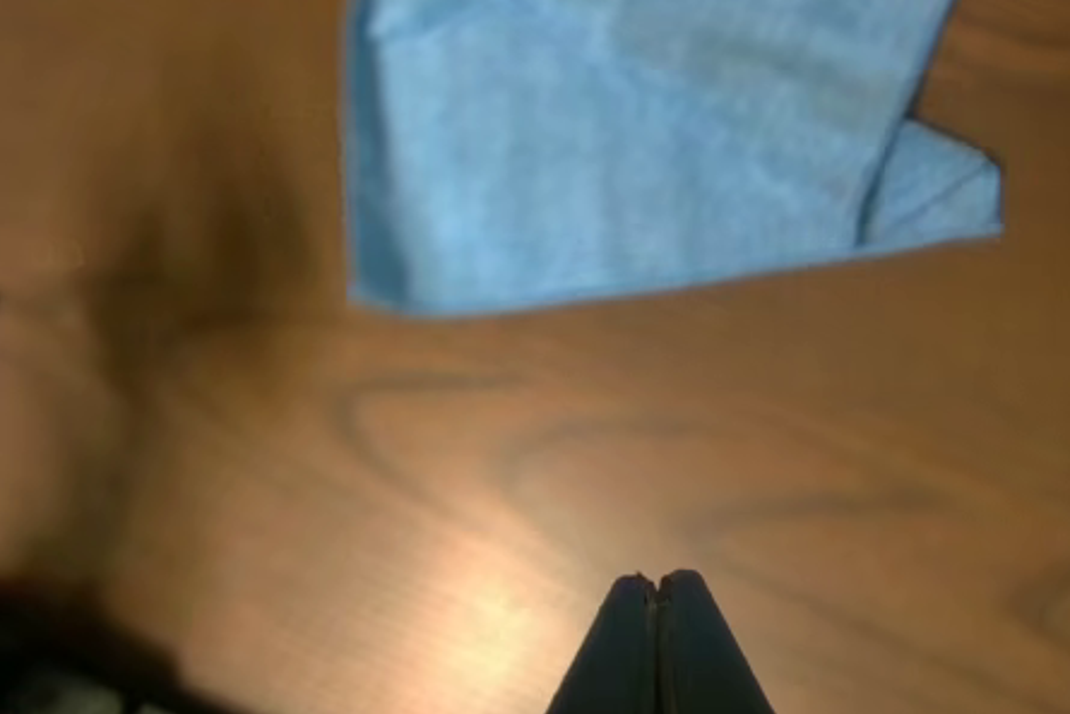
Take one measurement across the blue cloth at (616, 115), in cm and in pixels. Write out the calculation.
Real span ≈ 27.7 cm
Edges: (345, 115), (900, 115)
Apparent span = 900 − 345 = 555 px
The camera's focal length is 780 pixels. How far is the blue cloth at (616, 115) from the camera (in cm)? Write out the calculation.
Distance from the camera = focal length × real span / apparent span = 780 × 27.7 / 555 = 38.9 cm
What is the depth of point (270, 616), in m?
0.392
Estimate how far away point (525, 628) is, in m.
0.361
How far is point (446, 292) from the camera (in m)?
0.388
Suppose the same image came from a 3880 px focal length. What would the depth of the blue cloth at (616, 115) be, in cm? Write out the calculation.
Distance from the camera = focal length × real span / apparent span = 3880 × 27.7 / 555 = 193.7 cm
